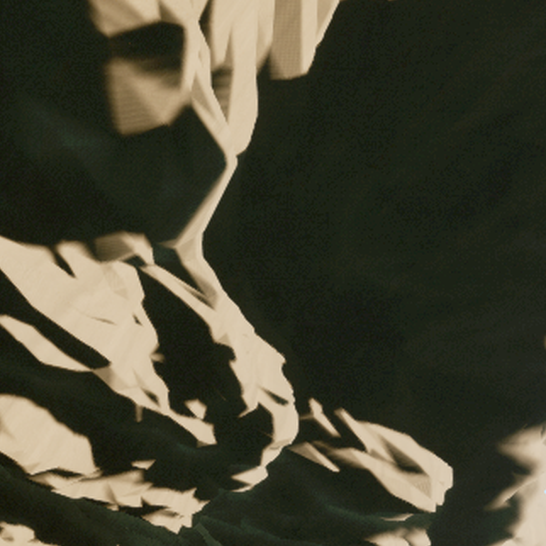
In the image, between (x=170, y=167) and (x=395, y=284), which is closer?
(x=170, y=167)

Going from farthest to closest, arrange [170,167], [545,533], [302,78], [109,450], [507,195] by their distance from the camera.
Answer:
[545,533]
[507,195]
[302,78]
[109,450]
[170,167]

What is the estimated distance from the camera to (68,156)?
10105 millimetres

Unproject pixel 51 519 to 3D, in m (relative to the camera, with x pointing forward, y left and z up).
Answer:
(14.48, 6.17, -6.94)

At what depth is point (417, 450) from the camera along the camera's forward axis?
19817 mm

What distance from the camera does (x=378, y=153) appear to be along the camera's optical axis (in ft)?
63.7

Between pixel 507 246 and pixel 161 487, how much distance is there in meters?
15.1

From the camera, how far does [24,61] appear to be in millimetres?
8084

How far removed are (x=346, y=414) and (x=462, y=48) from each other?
42.1 feet

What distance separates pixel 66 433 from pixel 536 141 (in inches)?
705

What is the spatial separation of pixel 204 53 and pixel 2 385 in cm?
774

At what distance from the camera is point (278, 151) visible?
56.8 ft

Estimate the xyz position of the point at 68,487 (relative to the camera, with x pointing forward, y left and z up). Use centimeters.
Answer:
(1313, 512, -544)

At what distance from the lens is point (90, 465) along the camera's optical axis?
13.1 m

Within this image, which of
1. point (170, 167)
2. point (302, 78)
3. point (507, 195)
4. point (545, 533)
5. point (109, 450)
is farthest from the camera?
point (545, 533)

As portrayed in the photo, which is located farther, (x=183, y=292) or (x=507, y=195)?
(x=507, y=195)

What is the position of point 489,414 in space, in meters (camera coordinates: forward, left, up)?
(21.92, -9.08, -6.01)

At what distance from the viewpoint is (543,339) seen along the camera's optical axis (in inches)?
849

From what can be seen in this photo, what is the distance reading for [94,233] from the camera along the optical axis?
1160 cm

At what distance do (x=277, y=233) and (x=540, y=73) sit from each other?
1027cm

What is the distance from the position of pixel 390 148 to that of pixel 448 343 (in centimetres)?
831

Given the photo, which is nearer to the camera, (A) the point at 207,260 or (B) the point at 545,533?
(A) the point at 207,260

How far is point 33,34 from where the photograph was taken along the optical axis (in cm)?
772
